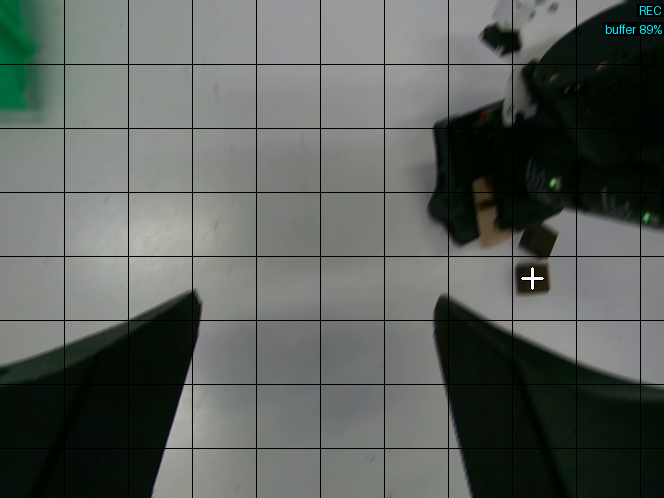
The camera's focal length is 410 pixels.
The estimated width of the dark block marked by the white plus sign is 0.03 m.
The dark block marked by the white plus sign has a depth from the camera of 0.41 m.
